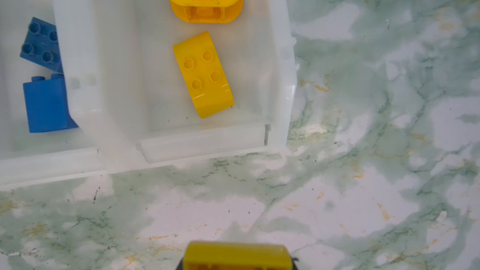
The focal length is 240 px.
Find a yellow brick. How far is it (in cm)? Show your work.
Position in the image: (195, 53)
Edges: (185, 82), (222, 68)
Size in pixels = sqrt((222 - 185)**2 + (82 - 68)**2) = 40 px
True size ~ 3.1 cm
Distance from the camera = focal length * true size / size in pixels = 240 * 3.1 / 40 = 18.6 cm
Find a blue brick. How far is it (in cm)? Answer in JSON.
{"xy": [43, 92], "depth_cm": 19.6}
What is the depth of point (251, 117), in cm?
21.5
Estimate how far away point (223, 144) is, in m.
0.18
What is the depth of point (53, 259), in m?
0.22
